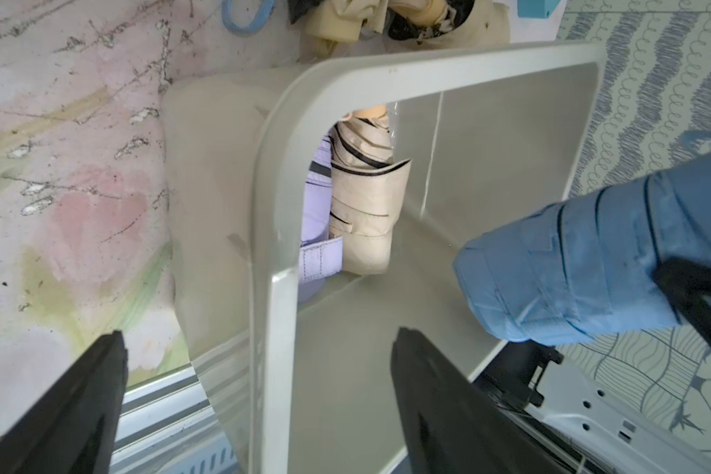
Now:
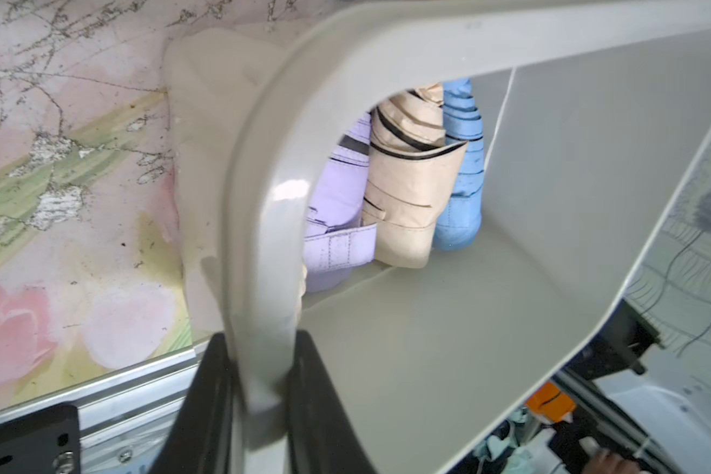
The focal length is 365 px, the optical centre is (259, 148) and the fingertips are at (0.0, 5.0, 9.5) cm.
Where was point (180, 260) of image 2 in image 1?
[75, 301]
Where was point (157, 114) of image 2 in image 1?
[44, 141]
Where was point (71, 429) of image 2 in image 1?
out of view
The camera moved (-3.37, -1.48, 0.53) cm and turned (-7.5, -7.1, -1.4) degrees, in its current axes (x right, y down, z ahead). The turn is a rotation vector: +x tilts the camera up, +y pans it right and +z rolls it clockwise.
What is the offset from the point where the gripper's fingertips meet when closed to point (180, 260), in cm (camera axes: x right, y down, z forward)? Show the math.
Same point in image 1: (75, 301)
Lens distortion: small
With the camera's turn undone = (75, 301) rotated by (7.5, 7.1, 1.4) degrees = (132, 238)
Parallax in x = 132 - 180 = -48 px
Pixels from centre = 132 - 259 = -127 px
Depth = (focal length * move right - pixels from centre * move ahead) / parallax = (365 * (-3.37) - (-127) * 0.53) / (-48) = (-1230.05 - (-67.31)) / (-48) = -1162.74 / (-48) = 24.2 cm
Right of the camera ~ -5.3 cm
Down from the camera ~ 7.0 cm
From the fingertips = (right, down, depth) - fingertips = (-5.3, 7.0, 24.2) - (0.0, 5.0, 9.5) = (-5.3, 2.0, 14.7) cm
Between the fingers? no
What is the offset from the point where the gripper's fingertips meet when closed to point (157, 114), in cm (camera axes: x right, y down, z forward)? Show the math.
Same point in image 1: (44, 141)
Lens distortion: small
With the camera's turn undone = (44, 141) rotated by (7.5, 7.1, 1.4) degrees = (100, 90)
Parallax in x = 100 - 157 = -57 px
Pixels from centre = 100 - 259 = -159 px
Depth = (focal length * move right - pixels from centre * move ahead) / parallax = (365 * (-3.37) - (-159) * 0.53) / (-57) = (-1230.05 - (-84.27)) / (-57) = -1145.78 / (-57) = 20.1 cm
Right of the camera ~ -5.6 cm
Down from the camera ~ -1.7 cm
From the fingertips = (right, down, depth) - fingertips = (-5.6, -1.7, 20.1) - (0.0, 5.0, 9.5) = (-5.6, -6.7, 10.6) cm
Between the fingers? no
